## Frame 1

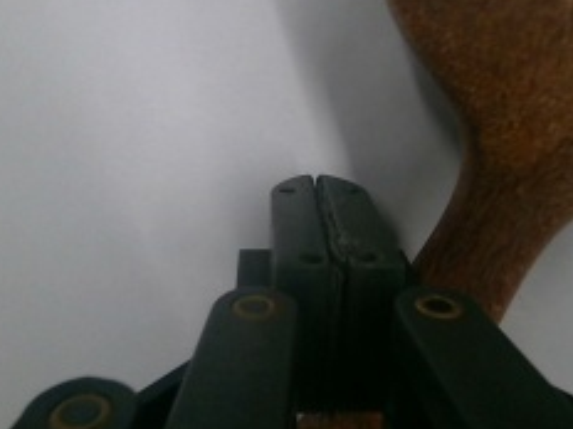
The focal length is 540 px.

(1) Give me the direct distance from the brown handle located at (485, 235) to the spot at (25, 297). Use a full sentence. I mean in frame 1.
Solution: The segment joining the brown handle located at (485, 235) and the spot at (25, 297) has a length of 9.1 centimeters.
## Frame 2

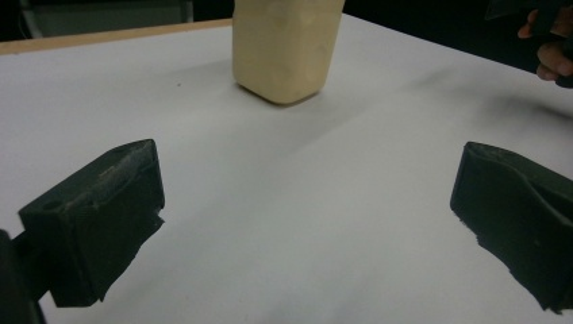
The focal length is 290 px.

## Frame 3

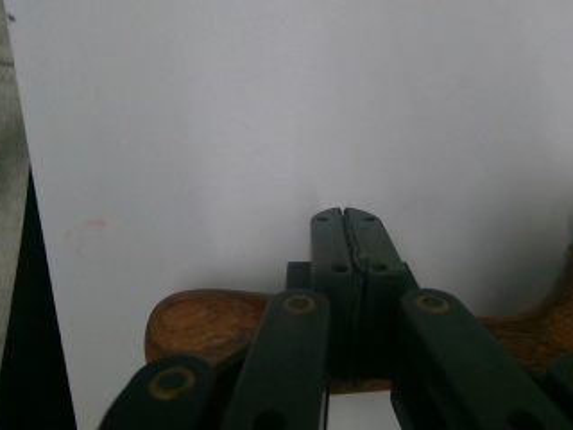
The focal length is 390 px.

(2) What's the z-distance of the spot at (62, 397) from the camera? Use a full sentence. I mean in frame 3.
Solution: The spot at (62, 397) has a depth from the camera of 13.1 centimeters.
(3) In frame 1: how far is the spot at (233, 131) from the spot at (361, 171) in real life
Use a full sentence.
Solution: The segment joining the spot at (361, 171) and the spot at (233, 131) has a length of 2.8 centimeters.
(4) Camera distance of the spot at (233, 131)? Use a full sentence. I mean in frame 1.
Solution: The distance from the camera to the spot at (233, 131) is 11.1 centimeters.
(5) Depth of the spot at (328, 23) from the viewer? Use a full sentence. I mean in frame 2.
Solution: Relative to the camera, the spot at (328, 23) sits at a depth of 26.3 centimeters.
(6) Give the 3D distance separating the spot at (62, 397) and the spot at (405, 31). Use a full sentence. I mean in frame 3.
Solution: The Euclidean distance from the spot at (62, 397) to the spot at (405, 31) measures 16.4 centimeters.
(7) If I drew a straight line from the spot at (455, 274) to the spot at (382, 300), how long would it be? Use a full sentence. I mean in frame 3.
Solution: The segment joining the spot at (455, 274) and the spot at (382, 300) has a length of 5.6 centimeters.
